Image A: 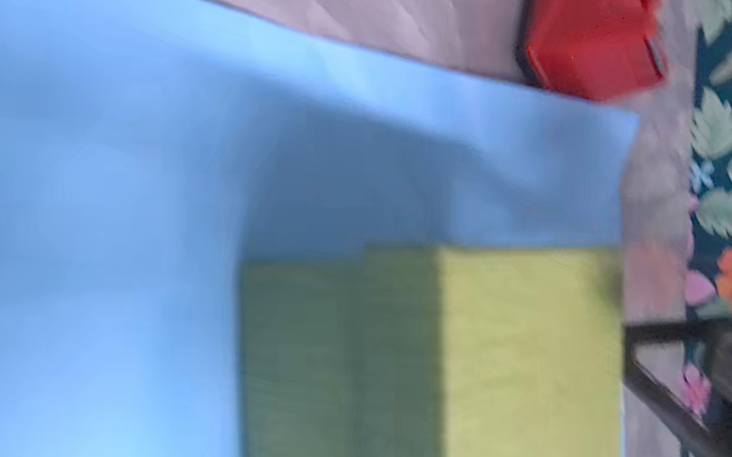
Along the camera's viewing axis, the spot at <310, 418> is 0.16 metres out.
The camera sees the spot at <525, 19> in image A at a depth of 0.36 metres.
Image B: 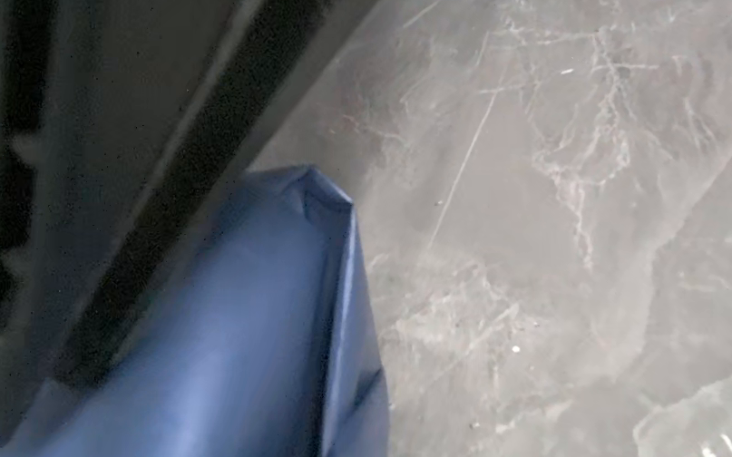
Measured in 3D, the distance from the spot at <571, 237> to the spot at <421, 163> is 0.06 metres.
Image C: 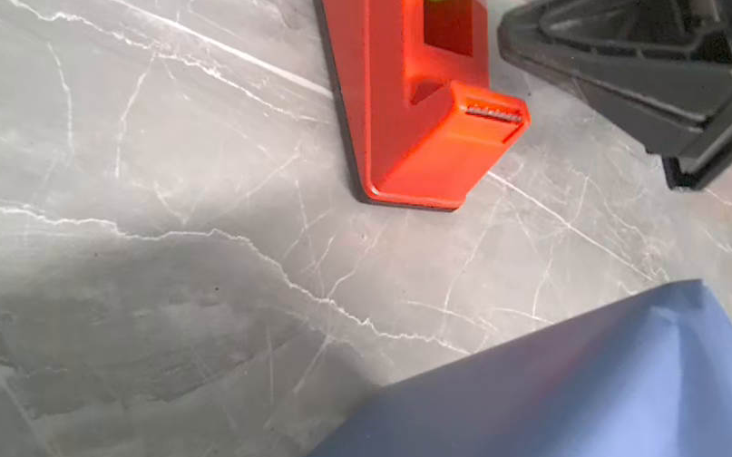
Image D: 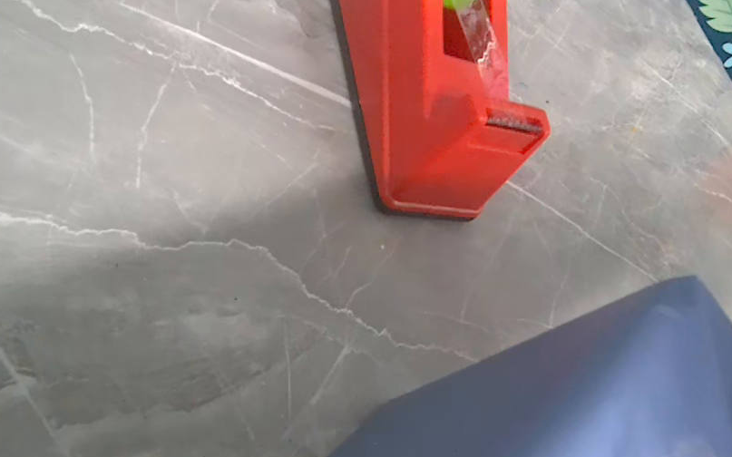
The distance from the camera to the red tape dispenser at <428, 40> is 0.27 metres.
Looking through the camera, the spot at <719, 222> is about 0.47 metres away.
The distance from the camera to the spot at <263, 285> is 0.24 metres.
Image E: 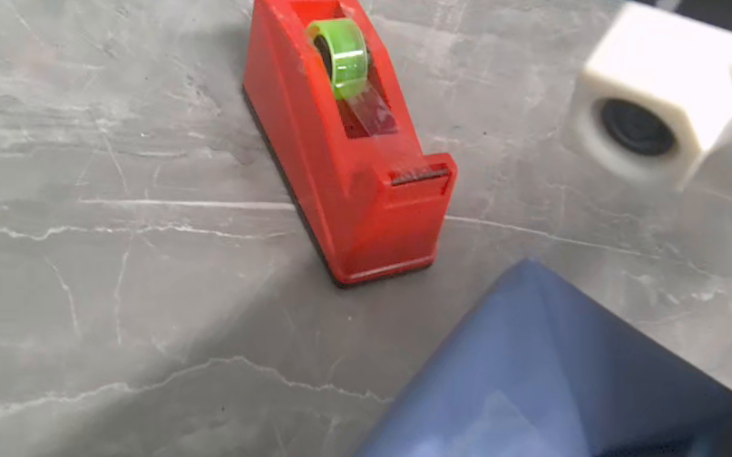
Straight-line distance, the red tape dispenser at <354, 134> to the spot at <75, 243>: 0.14 metres.
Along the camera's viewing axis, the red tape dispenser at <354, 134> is 0.31 metres out.
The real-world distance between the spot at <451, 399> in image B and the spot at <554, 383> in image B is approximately 0.03 metres.
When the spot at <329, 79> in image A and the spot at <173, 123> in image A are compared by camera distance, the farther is the spot at <329, 79> in image A.
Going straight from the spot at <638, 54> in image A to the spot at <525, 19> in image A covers 0.07 metres.
